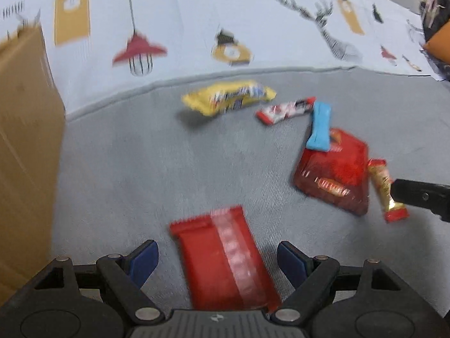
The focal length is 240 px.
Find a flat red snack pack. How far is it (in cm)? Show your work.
Position in the image: (225, 258)
Opposite edges: (185, 277), (259, 254)
Size in the image = sqrt((259 - 185)**2 + (277 - 254)**2) = 77 px
True size ~ 5.2 cm
Distance from the camera = focal length * true size / size in the image = 240 * 5.2 / 77 = 16.2 cm
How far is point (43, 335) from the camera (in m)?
0.039
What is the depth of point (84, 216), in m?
0.171
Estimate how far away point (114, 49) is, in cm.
26.9
